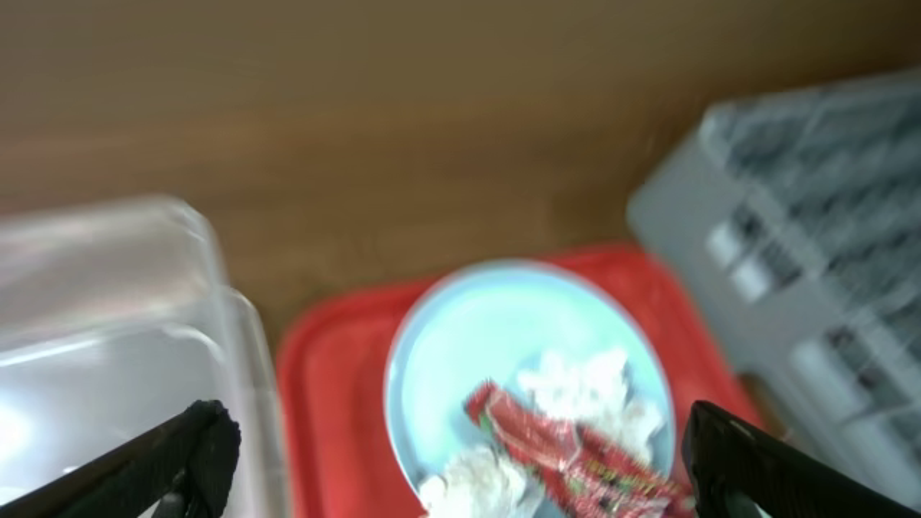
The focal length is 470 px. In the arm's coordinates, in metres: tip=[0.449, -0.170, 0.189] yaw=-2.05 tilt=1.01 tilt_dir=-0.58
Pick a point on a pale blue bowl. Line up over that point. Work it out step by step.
Pale blue bowl: at (510, 310)
Spot straight below the gripper: (401, 501)
Error right in the image ~ 0.067 m
Error up in the image ~ 0.124 m
Image right, in the arm's axes = (cos(yaw), sin(yaw)) = (cos(-2.05), sin(-2.05)) = (-0.461, -0.887)
Image up, in the arm's axes = (-sin(yaw), cos(yaw)) = (0.887, -0.461)
Move = error right * image right + error up * image up = 0.067 * (-0.461, -0.887) + 0.124 * (0.887, -0.461) = (0.079, -0.117) m
Goal = tip + move = (0.449, -0.170) + (0.079, -0.117) = (0.528, -0.287) m
Distance to move = sqrt(0.079**2 + (-0.117)**2) = 0.141 m
Lined up before the move (within 0.02 m)? 0.141 >= 0.02, so no
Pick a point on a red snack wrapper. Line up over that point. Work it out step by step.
Red snack wrapper: at (599, 484)
Spot straight below the gripper: (401, 501)
Error right in the image ~ 0.109 m
Error up in the image ~ 0.009 m
Image right, in the arm's axes = (cos(yaw), sin(yaw)) = (cos(-2.05), sin(-2.05)) = (-0.461, -0.887)
Image up, in the arm's axes = (-sin(yaw), cos(yaw)) = (0.887, -0.461)
Move = error right * image right + error up * image up = 0.109 * (-0.461, -0.887) + 0.009 * (0.887, -0.461) = (-0.042, -0.101) m
Goal = tip + move = (0.449, -0.170) + (-0.042, -0.101) = (0.407, -0.271) m
Distance to move = sqrt((-0.042)**2 + (-0.101)**2) = 0.109 m
Lined up before the move (within 0.02 m)? 0.109 >= 0.02, so no
